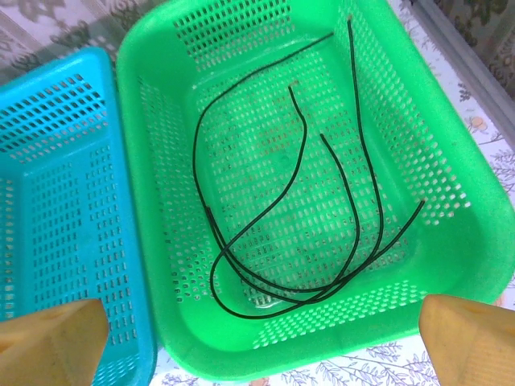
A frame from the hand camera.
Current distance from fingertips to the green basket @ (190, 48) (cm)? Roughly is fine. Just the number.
37
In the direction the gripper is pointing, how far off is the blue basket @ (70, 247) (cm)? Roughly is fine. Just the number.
26
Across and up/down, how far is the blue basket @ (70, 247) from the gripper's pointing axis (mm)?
239 to the left / 157 down
